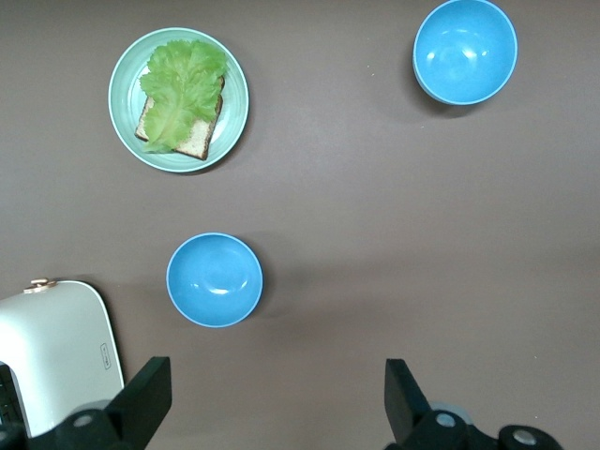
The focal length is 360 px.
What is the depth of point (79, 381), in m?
0.463
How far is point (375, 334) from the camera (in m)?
0.561
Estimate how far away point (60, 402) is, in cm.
42.8
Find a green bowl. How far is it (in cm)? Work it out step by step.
Location: (126, 94)
Edges: (178, 28), (178, 172)
Size in pixels = 172 − 28 = 144 px
Physical size ≈ 20.2 cm
Distance from the camera = focal length × physical size / size in pixels = 360 × 20.2 / 144 = 50.5 cm
